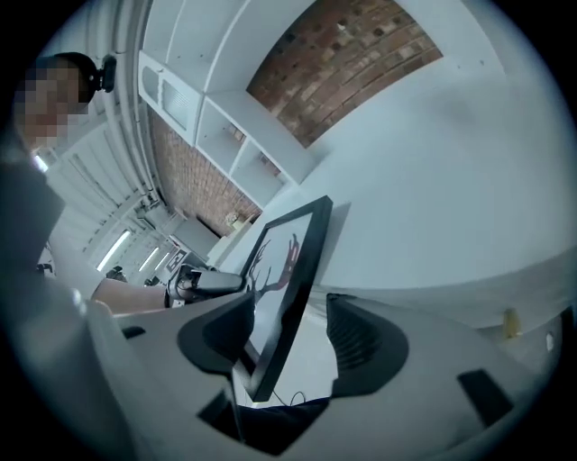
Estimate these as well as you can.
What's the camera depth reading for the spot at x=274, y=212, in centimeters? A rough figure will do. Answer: 48cm
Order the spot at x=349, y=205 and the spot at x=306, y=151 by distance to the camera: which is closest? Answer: The spot at x=349, y=205
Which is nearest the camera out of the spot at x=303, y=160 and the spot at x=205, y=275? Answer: The spot at x=205, y=275
